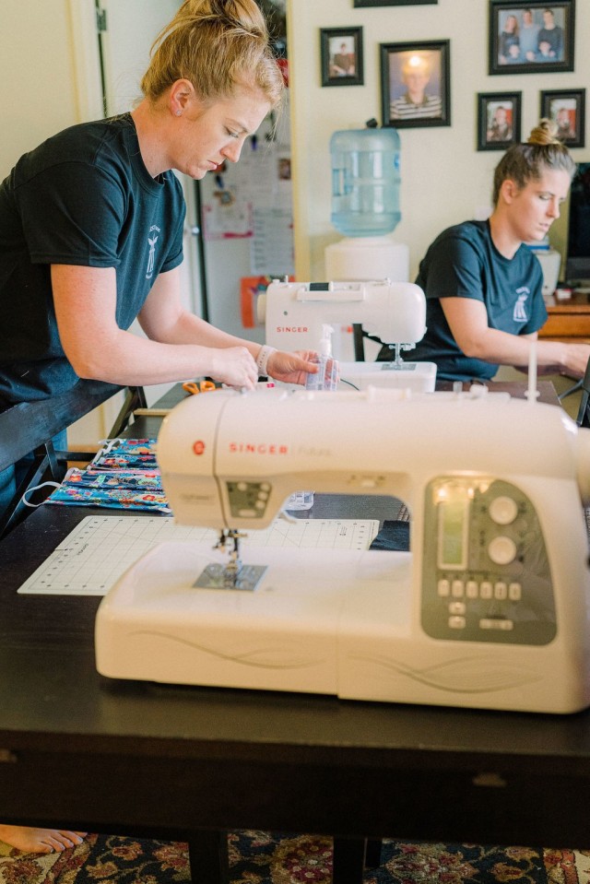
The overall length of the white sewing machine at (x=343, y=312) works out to 0.3 metres.
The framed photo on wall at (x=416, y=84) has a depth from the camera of 4.4 metres.
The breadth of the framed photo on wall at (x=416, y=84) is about 0.3 metres.
